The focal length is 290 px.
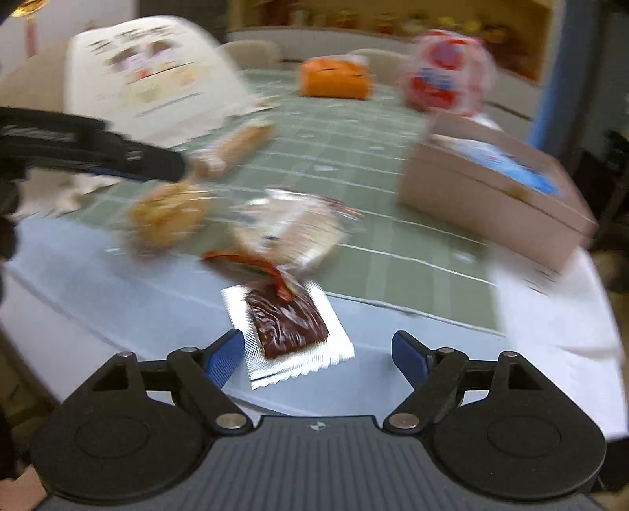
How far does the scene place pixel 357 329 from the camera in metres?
0.175

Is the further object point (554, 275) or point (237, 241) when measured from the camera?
point (554, 275)

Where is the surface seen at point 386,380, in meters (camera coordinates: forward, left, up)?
(0.152, -0.038, -0.064)

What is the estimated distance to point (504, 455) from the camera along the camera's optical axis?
0.040 metres

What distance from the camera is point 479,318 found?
18.5 cm

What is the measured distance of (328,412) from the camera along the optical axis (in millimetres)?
137

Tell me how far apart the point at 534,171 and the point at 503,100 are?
1140mm

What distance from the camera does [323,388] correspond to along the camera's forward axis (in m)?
0.147

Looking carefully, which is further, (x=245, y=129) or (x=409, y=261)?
(x=245, y=129)

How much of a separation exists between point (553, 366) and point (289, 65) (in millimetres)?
1613

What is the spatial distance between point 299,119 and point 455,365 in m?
0.454

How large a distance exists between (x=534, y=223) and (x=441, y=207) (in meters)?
0.094

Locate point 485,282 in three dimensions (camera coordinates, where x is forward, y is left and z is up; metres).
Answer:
(0.210, -0.137, -0.013)

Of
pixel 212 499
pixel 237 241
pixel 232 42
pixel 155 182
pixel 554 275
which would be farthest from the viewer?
pixel 232 42

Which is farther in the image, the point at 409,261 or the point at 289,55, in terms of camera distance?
the point at 289,55

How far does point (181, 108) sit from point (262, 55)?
1.135 meters

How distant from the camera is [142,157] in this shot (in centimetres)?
11.0

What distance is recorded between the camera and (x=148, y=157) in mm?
112

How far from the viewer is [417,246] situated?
0.761ft

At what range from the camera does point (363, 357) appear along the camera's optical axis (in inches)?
6.35

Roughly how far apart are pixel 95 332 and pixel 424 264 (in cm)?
24.5

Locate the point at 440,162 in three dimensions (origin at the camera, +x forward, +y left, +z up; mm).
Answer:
(230, -108, 91)

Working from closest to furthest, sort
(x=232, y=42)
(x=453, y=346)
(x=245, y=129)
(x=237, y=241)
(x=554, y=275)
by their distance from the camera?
(x=453, y=346), (x=237, y=241), (x=554, y=275), (x=245, y=129), (x=232, y=42)
